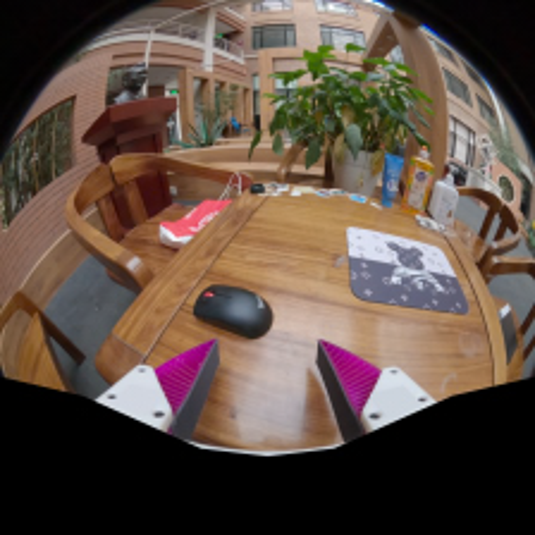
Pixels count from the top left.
Prompt: The small black mouse at (244, 314) doesn't move. Which way, right or left, does the potted plant at (354, 118) need to travel in the image to reach it?
Response: Left

Prompt: Is the small black mouse at (244, 314) too wide for fingers limited to a 9.3 centimetres opening?
Response: Nope

Prompt: Determine whether the potted plant at (354, 118) is down or up from the small black mouse at (244, 314) in the image.
Response: Up

Prompt: In terms of distance from the camera, is the potted plant at (354, 118) closer or farther than the small black mouse at (244, 314)?
Response: Farther

